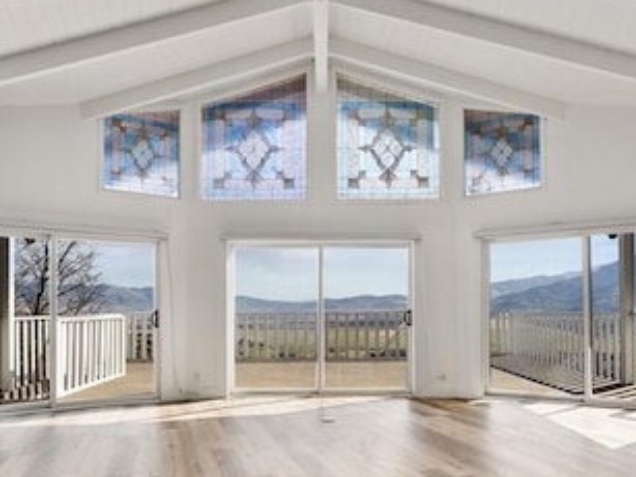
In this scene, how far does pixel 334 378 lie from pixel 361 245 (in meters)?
1.61

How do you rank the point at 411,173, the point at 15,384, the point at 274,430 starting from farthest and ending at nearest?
the point at 411,173
the point at 15,384
the point at 274,430

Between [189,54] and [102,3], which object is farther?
[189,54]

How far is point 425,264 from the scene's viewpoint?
7.01 metres

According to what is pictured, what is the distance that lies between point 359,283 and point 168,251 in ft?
7.31

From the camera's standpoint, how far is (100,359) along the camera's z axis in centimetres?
671

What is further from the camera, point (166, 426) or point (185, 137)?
point (185, 137)

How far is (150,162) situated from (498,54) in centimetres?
384

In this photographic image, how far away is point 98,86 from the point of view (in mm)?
6349

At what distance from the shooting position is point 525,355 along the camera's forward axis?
699 cm

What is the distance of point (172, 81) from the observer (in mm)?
6718

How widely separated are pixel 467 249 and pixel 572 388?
6.37ft

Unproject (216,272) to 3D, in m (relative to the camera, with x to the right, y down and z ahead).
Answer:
(-1.15, 0.42, 6.94)

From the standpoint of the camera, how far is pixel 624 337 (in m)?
6.36

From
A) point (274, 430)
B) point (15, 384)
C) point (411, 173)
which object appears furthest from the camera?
point (411, 173)

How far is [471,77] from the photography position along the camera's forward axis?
22.0 feet

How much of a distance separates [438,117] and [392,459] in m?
4.52

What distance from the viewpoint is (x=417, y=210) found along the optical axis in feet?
23.3

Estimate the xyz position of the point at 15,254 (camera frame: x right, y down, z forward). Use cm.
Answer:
(-305, 19, 622)

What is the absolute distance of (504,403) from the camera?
622 centimetres

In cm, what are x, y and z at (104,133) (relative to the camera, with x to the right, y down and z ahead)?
(-226, -107, 671)

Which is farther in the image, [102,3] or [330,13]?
[330,13]

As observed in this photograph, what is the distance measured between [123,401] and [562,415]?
452 cm
